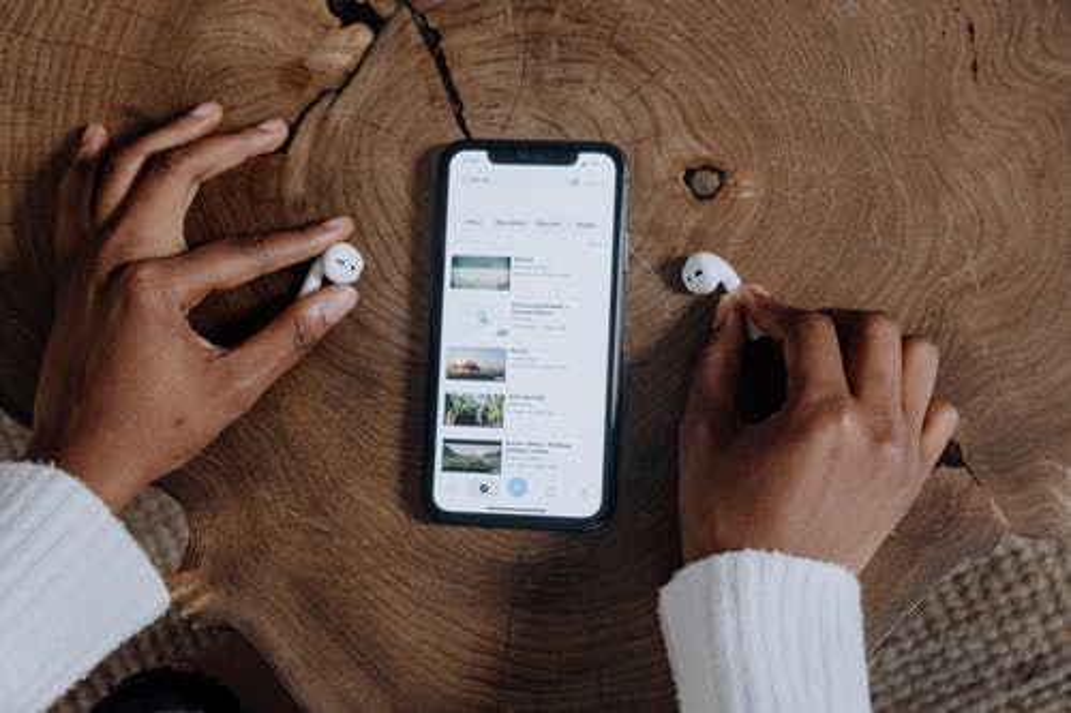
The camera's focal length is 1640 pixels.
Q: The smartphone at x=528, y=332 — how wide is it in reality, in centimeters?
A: Approximately 7.1 centimeters
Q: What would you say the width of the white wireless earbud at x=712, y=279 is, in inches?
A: Approximately 0.6 inches
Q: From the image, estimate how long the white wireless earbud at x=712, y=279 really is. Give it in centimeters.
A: Approximately 3.9 centimeters
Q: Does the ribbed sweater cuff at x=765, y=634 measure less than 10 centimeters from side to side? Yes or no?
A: Yes
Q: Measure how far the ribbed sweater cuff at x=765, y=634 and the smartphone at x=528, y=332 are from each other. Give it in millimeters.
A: Approximately 146 millimeters
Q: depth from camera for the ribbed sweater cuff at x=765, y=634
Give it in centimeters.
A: Approximately 57.6 centimeters
